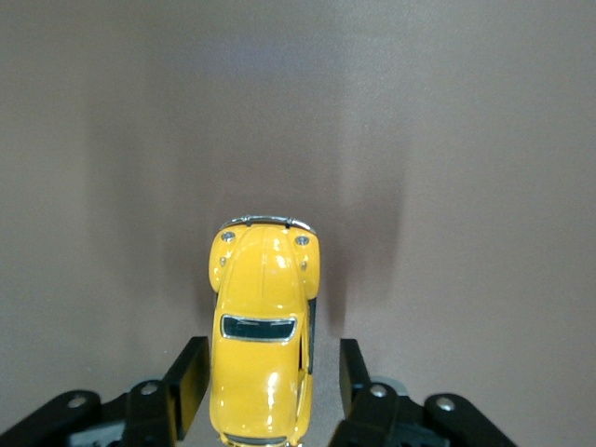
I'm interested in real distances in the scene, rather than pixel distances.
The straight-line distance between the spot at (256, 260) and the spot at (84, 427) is 7.2 centimeters.
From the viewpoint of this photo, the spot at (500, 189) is 16.3 centimeters away.
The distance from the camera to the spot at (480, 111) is 15.9 centimeters.
